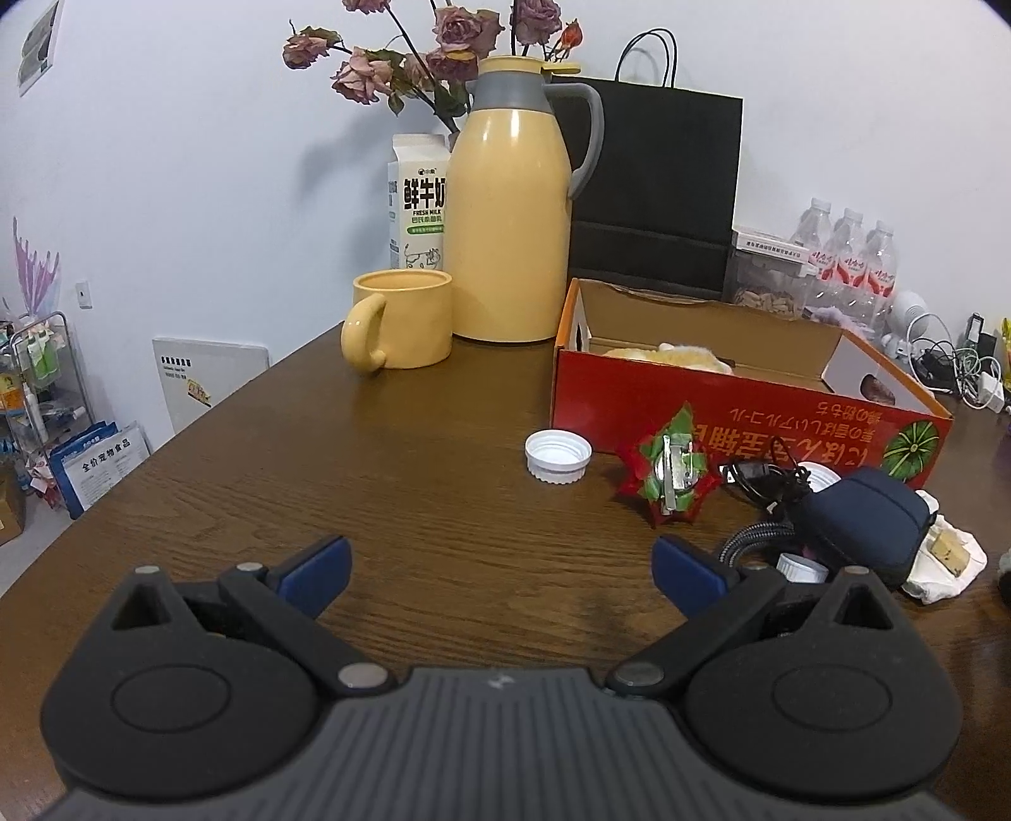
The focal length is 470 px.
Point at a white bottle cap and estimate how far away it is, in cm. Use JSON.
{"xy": [558, 455], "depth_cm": 28.2}
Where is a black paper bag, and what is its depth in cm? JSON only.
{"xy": [658, 182], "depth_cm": 51.5}
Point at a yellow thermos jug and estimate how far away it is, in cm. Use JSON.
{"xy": [506, 214], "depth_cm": 43.0}
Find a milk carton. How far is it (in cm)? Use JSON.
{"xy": [421, 201], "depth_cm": 52.8}
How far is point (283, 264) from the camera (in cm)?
79.6
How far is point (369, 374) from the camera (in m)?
0.415
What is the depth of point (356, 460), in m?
0.297
